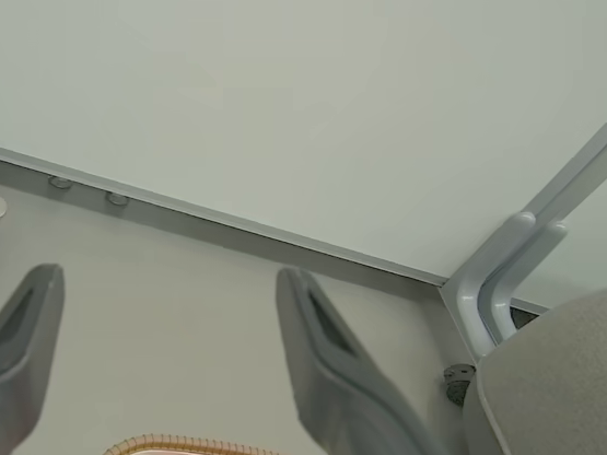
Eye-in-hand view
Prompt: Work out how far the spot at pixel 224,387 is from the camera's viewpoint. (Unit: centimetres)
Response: around 66.8 cm

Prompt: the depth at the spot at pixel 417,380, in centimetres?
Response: around 86.6 cm

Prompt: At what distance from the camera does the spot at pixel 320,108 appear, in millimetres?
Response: around 719 mm

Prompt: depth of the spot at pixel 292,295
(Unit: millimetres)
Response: around 101 mm

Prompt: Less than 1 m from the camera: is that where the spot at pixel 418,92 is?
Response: yes

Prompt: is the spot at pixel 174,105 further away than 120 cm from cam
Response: no

